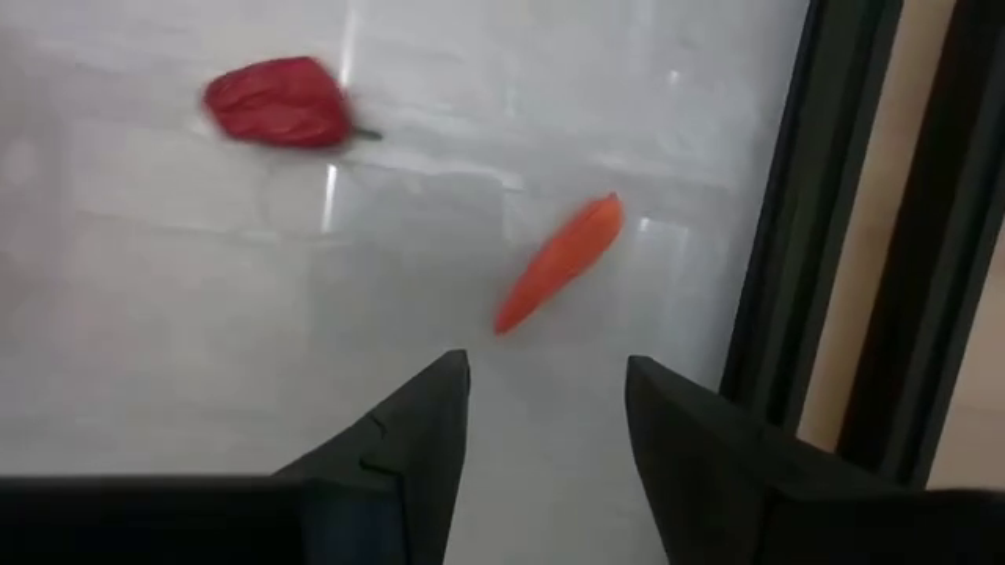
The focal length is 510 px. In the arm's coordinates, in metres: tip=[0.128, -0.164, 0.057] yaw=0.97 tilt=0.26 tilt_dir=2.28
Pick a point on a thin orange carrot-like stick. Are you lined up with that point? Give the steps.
Thin orange carrot-like stick: at (558, 264)
Going straight down, the gripper lands at: (527, 320)
Error right in the picture ≈ 0.010 m
Error up in the picture ≈ 0.019 m
Picture right, in the arm's axes = (cos(yaw), sin(yaw)) = (cos(0.97), sin(0.97)) = (0.565, 0.825)
Picture up, in the arm's axes = (-sin(yaw), cos(yaw)) = (-0.825, 0.565)
Move = error right · picture right + error up · picture up = 0.010 · (0.565, 0.825) + 0.019 · (-0.825, 0.565) = (-0.010, 0.019) m
New position = tip + move = (0.128, -0.164) + (-0.010, 0.019) = (0.118, -0.145) m
Distance to move = √((-0.010)² + 0.019²) = 0.021 m
Lined up (within 0.02 m)? 0.021 ≥ 0.02, so no
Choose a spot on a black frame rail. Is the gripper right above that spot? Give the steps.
Black frame rail: at (801, 220)
Going straight down, the gripper lands at: (527, 320)
Error right in the picture ≈ 0.090 m
Error up in the picture ≈ 0.033 m
Picture right, in the arm's axes = (cos(yaw), sin(yaw)) = (cos(0.97), sin(0.97)) = (0.565, 0.825)
Picture up, in the arm's axes = (-sin(yaw), cos(yaw)) = (-0.825, 0.565)
Move = error right · picture right + error up · picture up = 0.090 · (0.565, 0.825) + 0.033 · (-0.825, 0.565) = (0.024, 0.093) m
New position = tip + move = (0.128, -0.164) + (0.024, 0.093) = (0.152, -0.071) m
Distance to move = √(0.024² + 0.093²) = 0.096 m
Lined up (within 0.02 m)? 0.096 ≥ 0.02, so no
